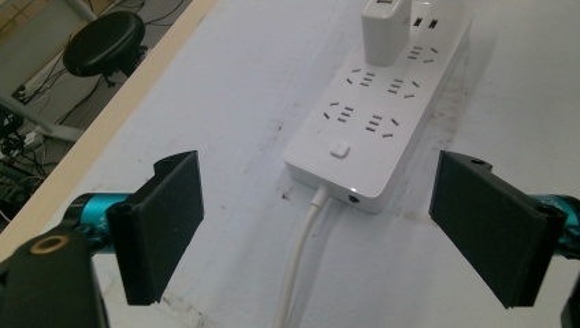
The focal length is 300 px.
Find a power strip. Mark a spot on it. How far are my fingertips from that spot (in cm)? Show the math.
Where the fingertips would meet: pixel (315, 183), depth ~ 11.4 cm
Power strip: pixel (350, 146), depth ~ 23.0 cm
Ahead = object depth - fingertip depth = 23.0 - 11.4 = 11.6 cm
Right of the fingertips ~ 3.7 cm
Down from the fingertips ~ -2.1 cm
Distance = sqrt(ahead**2 + right**2 + down**2) = sqrt(11.6**2 + 3.7**2 + (-2.1)**2) = 12.4 cm
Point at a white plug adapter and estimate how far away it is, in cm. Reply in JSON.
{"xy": [380, 53], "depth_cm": 25.4}
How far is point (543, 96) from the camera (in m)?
0.241
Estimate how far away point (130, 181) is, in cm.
31.7
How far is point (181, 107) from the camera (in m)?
0.356
